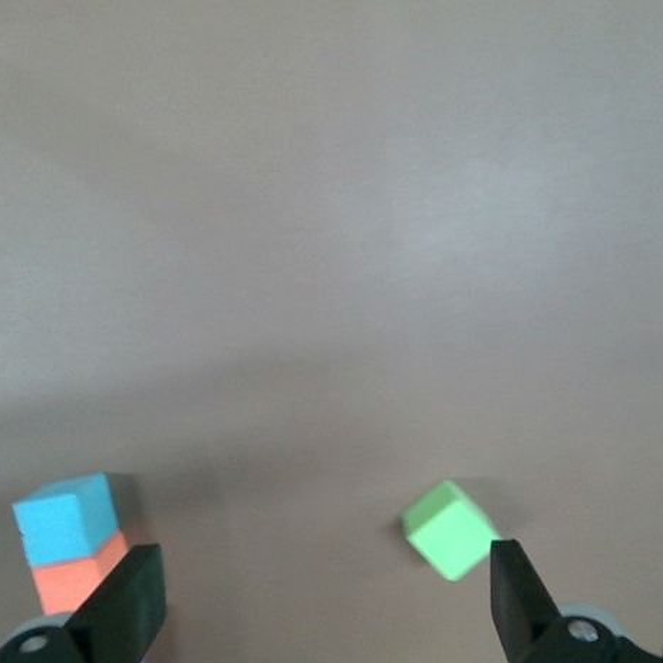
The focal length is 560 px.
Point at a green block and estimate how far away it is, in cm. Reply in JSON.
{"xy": [447, 527], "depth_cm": 50.3}
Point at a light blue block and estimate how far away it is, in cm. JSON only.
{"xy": [68, 517], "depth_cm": 49.4}
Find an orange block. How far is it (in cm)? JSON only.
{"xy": [65, 584], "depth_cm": 49.8}
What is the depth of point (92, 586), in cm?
49.9
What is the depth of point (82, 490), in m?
0.513
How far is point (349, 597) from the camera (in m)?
0.573
